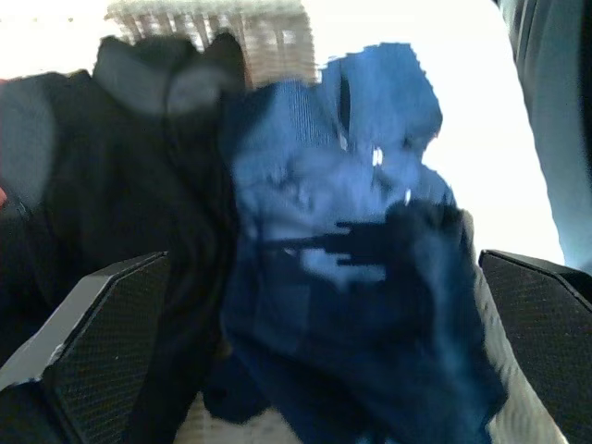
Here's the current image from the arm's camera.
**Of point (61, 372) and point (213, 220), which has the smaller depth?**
Point (61, 372).

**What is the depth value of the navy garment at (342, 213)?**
19.7 centimeters.

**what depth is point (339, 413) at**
18.9 centimeters.

